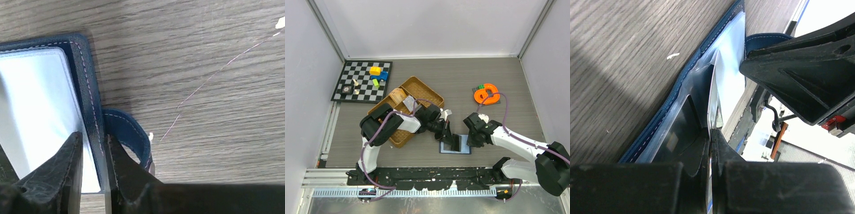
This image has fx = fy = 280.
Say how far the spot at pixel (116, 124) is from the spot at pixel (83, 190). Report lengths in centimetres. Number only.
5.7
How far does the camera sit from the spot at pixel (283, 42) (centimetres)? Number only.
12.9
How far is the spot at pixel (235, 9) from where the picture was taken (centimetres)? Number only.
12.1
